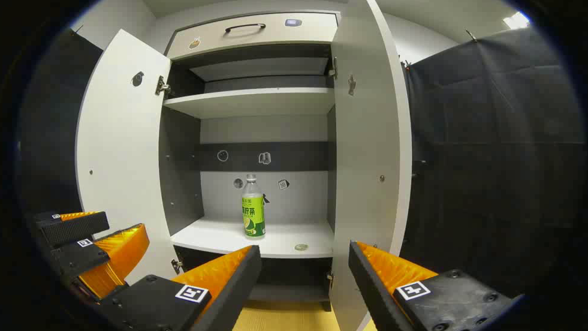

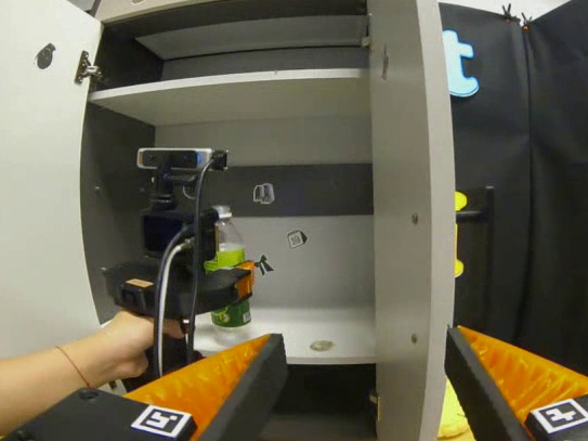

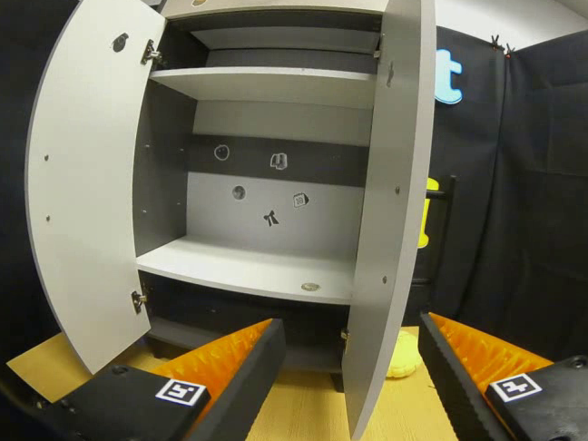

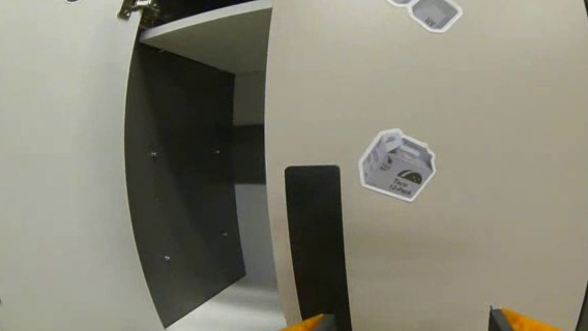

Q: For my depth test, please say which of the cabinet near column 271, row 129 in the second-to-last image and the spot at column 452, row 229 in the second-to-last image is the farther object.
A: The spot at column 452, row 229 in the second-to-last image.
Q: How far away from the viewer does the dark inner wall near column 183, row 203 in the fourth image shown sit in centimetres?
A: 50 cm.
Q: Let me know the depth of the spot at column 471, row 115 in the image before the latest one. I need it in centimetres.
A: 98 cm.
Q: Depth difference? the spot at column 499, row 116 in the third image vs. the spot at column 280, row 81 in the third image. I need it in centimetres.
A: 44 cm.
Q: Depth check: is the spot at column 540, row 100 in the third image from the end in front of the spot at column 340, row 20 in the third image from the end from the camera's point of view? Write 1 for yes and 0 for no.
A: 0
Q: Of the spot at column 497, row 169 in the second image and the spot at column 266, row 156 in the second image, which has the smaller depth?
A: The spot at column 266, row 156 in the second image.
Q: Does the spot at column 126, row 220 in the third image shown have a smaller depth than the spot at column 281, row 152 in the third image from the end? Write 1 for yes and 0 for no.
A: 1
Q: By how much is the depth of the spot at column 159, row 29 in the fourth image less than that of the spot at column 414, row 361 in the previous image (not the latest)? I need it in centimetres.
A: 28 cm.
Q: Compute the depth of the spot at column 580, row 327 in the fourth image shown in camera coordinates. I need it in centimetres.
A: 18 cm.
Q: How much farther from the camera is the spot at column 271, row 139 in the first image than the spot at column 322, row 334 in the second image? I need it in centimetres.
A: 14 cm.
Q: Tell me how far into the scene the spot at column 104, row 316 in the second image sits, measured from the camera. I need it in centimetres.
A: 55 cm.
